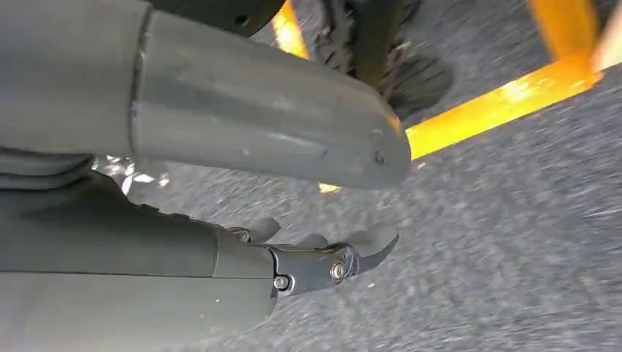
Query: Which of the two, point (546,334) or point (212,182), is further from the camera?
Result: point (212,182)
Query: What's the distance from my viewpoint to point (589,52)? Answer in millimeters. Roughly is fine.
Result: 477 mm
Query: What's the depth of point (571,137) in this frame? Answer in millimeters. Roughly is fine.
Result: 484 mm
